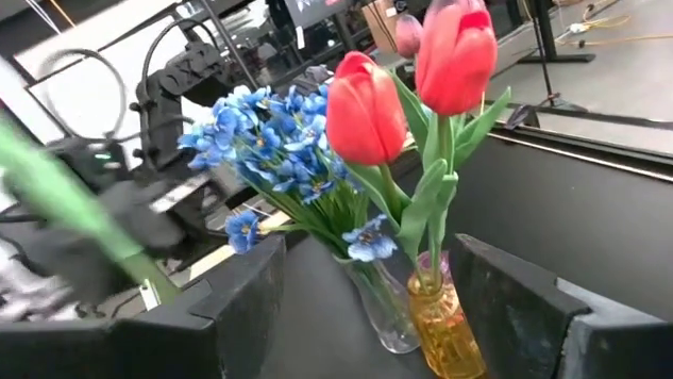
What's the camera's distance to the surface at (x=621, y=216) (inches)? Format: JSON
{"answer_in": 15.7}
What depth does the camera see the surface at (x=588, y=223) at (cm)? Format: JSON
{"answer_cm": 41.5}
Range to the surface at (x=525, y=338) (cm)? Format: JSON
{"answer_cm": 6.9}
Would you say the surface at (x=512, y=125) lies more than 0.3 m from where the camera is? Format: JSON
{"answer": true}
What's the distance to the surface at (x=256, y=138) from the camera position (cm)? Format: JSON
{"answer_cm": 24.8}
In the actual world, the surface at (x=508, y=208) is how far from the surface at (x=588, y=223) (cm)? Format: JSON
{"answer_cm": 10.5}
